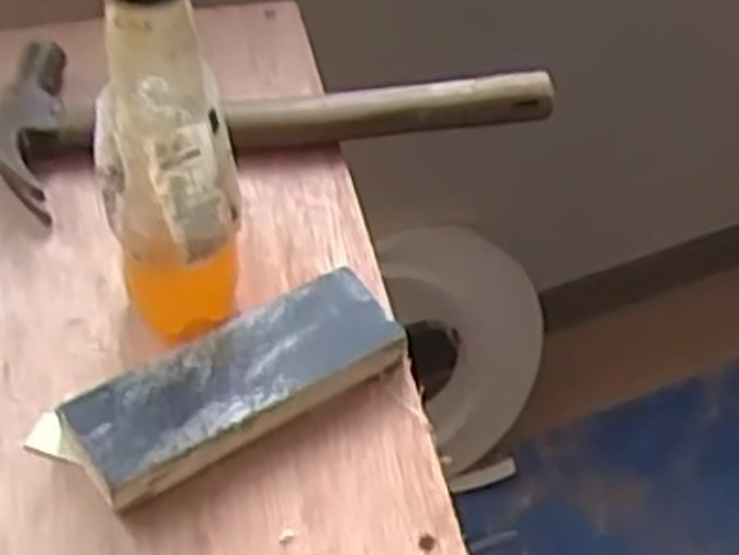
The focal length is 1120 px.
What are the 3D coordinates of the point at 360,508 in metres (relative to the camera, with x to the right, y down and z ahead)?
(-0.004, 0.093, 0.458)

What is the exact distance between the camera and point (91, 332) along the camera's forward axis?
50.5 cm

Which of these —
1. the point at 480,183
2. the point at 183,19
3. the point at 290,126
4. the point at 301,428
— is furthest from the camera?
the point at 480,183

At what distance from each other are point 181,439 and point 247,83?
0.267 metres

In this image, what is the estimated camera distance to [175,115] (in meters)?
0.463

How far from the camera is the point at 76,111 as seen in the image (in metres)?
0.574

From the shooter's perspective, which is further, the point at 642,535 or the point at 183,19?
the point at 642,535

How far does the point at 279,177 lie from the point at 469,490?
0.866 metres

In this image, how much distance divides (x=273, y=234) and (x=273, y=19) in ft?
0.568

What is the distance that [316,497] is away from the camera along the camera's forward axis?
460mm

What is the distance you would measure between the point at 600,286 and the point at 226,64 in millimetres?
1006

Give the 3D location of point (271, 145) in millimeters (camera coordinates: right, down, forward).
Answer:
(-51, -69, 585)

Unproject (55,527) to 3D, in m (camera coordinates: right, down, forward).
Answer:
(-0.121, 0.096, 0.445)

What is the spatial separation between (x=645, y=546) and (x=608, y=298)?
16.01 inches

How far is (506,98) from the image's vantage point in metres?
0.594

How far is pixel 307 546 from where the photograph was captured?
1.467ft

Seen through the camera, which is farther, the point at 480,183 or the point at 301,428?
the point at 480,183

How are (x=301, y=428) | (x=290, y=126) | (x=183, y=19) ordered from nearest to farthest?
(x=183, y=19) < (x=301, y=428) < (x=290, y=126)

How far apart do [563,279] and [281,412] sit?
1072 millimetres

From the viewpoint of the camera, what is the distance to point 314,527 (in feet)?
1.483

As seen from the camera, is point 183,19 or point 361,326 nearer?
point 183,19

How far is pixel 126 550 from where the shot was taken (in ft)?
1.448

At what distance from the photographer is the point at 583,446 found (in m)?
1.440
